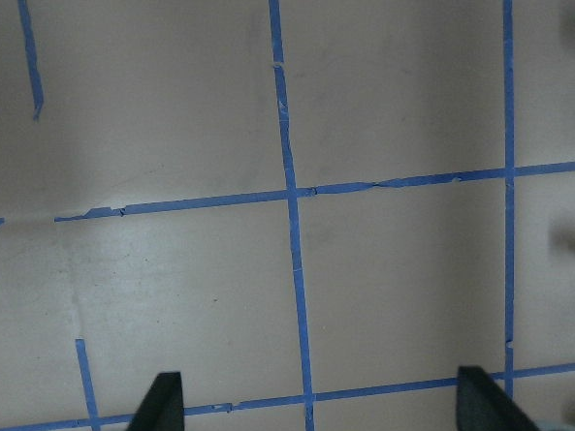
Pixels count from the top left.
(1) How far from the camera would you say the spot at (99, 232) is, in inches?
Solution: 18.8 inches
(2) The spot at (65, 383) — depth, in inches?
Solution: 19.8 inches
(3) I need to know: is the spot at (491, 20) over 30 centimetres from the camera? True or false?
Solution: true
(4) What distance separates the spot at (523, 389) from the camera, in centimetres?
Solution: 53.9 centimetres
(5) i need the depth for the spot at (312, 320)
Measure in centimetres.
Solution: 50.8 centimetres
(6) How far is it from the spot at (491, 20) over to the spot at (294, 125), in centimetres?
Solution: 22.8 centimetres
